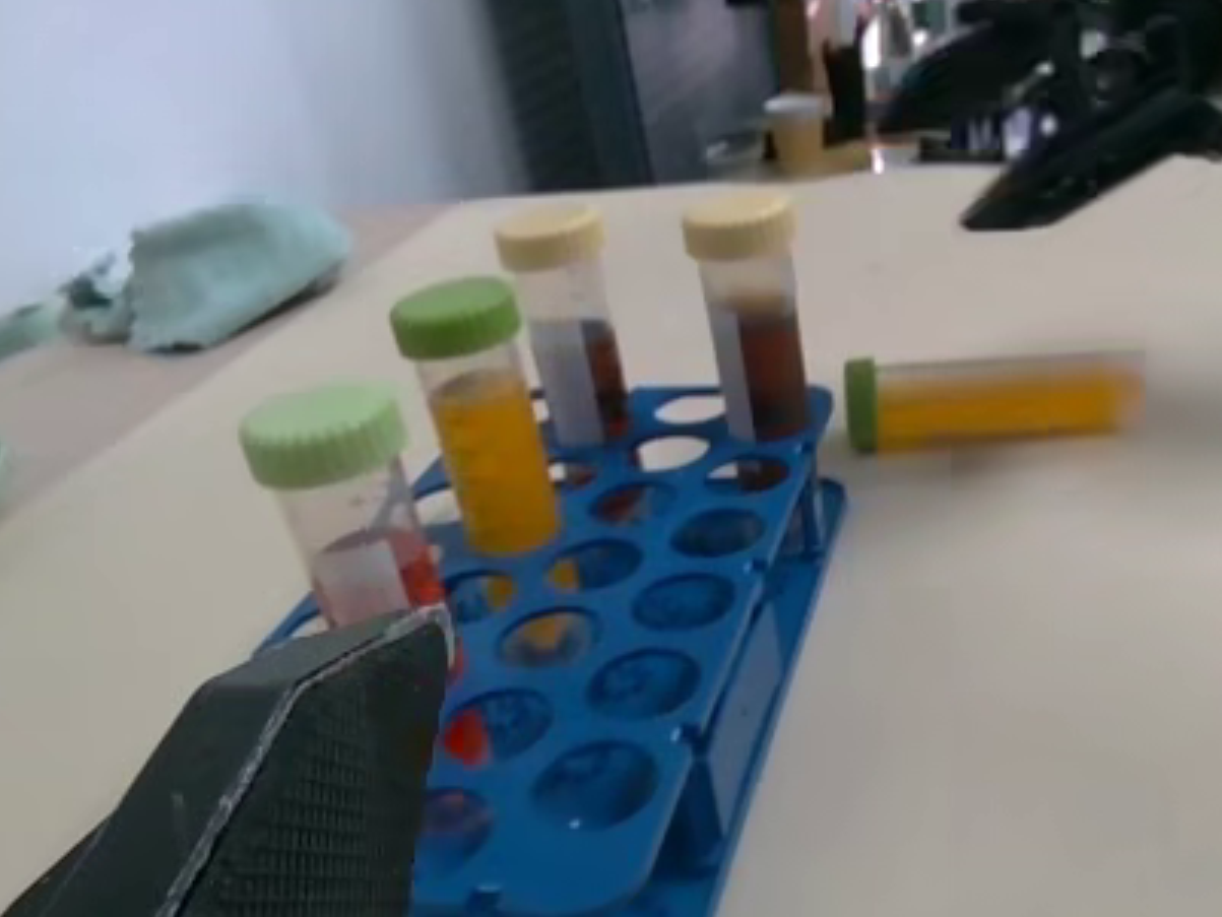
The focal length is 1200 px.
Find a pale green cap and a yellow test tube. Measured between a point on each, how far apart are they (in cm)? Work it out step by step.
Pale green cap: pixel (324, 434), depth: about 25.1 cm
Yellow test tube: pixel (943, 403), depth: about 45.4 cm
Difference across the image: about 16.5 cm
Depth difference = 45.4 - 25.1 = 20.3 cm
Distance = sqrt(difference across the image^2 + depth difference^2) = sqrt(16.5^2 + 20.3^2) = 26.2 cm
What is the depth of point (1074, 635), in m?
0.349
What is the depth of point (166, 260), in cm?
71.2
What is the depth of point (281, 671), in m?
0.079
